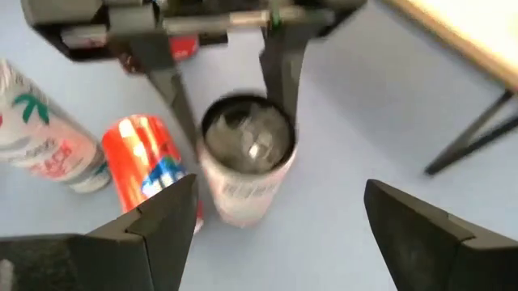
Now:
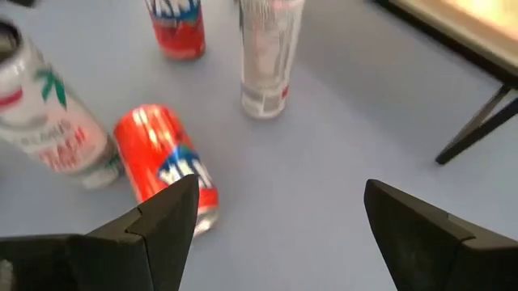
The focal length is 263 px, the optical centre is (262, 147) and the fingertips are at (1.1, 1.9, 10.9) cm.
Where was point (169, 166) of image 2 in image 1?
[153, 177]
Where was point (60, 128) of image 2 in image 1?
[45, 144]
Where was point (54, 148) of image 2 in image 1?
[41, 162]
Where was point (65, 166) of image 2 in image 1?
[54, 176]
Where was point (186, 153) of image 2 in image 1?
[170, 164]
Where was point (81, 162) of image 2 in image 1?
[69, 173]
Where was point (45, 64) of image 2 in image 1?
[25, 86]
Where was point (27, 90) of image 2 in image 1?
[7, 116]
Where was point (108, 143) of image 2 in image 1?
[97, 152]
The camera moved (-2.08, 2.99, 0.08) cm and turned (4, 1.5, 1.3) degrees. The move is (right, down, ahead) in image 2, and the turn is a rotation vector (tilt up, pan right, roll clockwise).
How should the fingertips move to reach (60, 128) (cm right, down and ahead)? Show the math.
Match in image 1: (45, 144)
Lens distortion: small
Corrected for the turn = (45, 144) rotated by (-4, -1.5, -1.3) degrees = (33, 168)
Parallax in y = 168 - 128 = 40 px
Pixels from centre = 168 - 147 = 21 px
Depth = (focal length · move down - pixels from centre · move ahead) / parallax = (263 · 2.99 - 21 · 0.08) / 40 = (786.37 - 1.68) / 40 = 784.69 / 40 = 19.6 cm
Right of the camera ≈ -15.3 cm
Down from the camera ≈ -1.5 cm
Offset = (right, down, depth) - fingertips = (-15.3, -1.5, 19.6) - (1.1, 1.9, 10.9) = (-16.4, -3.4, 8.7) cm
Between the fingers? no
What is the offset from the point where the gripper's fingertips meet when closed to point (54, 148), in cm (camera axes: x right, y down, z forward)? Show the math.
Match in image 1: (41, 162)
Lens distortion: small
Corrected for the turn = (41, 162) rotated by (-4, -1.5, -1.3) degrees = (28, 186)
Parallax in y = 186 - 148 = 38 px
Pixels from centre = 186 - 147 = 39 px
Depth = (focal length · move down - pixels from centre · move ahead) / parallax = (263 · 2.99 - 39 · 0.08) / 38 = (786.37 - 3.12) / 38 = 783.25 / 38 = 20.6 cm
Right of the camera ≈ -16.5 cm
Down from the camera ≈ 0.1 cm
Offset = (right, down, depth) - fingertips = (-16.5, 0.1, 20.6) - (1.1, 1.9, 10.9) = (-17.6, -1.8, 9.7) cm
Between the fingers? no
